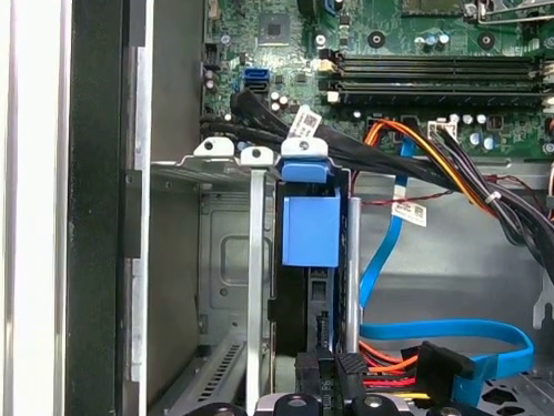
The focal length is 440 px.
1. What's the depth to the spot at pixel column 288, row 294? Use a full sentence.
The picture puts the spot at pixel column 288, row 294 at a depth of 0.170 meters.
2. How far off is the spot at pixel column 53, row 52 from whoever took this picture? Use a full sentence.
The distance from the camera to the spot at pixel column 53, row 52 is 0.343 meters.
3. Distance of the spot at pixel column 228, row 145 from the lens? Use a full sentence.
The spot at pixel column 228, row 145 sits 0.167 meters from the camera.
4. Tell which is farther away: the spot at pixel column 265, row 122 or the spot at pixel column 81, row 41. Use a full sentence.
Of the spot at pixel column 265, row 122 and the spot at pixel column 81, row 41, the one sitting further away is the spot at pixel column 265, row 122.
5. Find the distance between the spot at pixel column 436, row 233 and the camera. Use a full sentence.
The spot at pixel column 436, row 233 has a depth from the camera of 0.314 meters.
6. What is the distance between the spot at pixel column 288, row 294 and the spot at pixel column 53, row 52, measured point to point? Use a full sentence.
The straight-line distance between the spot at pixel column 288, row 294 and the spot at pixel column 53, row 52 is 0.290 meters.
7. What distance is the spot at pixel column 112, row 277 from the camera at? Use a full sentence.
From where the picture was taken, the spot at pixel column 112, row 277 is about 0.155 meters away.
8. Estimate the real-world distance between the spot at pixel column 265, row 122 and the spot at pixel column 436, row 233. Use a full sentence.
The distance separating the spot at pixel column 265, row 122 and the spot at pixel column 436, row 233 is roughly 0.154 meters.
